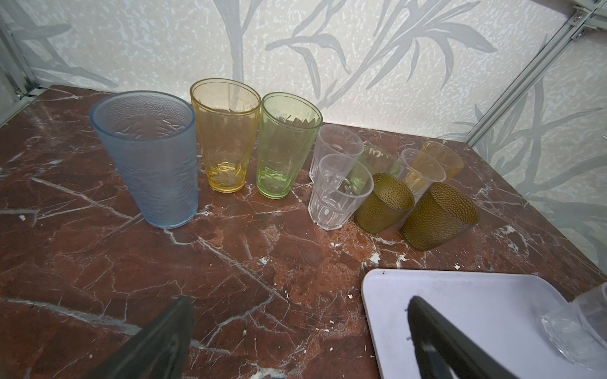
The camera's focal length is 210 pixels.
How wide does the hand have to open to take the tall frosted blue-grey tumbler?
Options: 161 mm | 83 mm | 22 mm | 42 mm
83 mm
